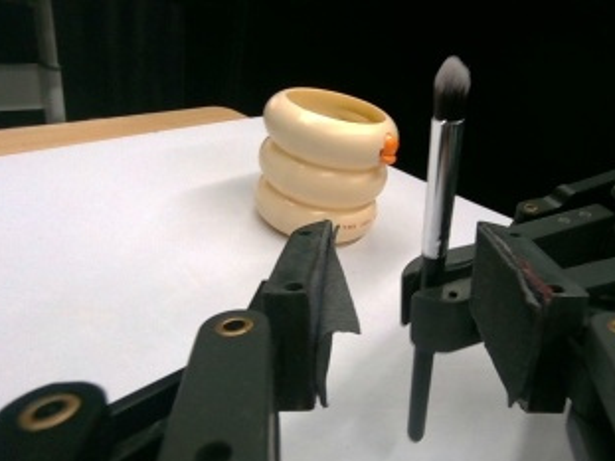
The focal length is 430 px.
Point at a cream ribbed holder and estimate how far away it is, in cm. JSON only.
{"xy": [329, 149], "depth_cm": 29.1}
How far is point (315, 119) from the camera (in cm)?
28.8
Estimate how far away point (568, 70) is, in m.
0.705
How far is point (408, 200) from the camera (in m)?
0.458
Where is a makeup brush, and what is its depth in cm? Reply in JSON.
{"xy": [453, 74], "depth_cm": 9.9}
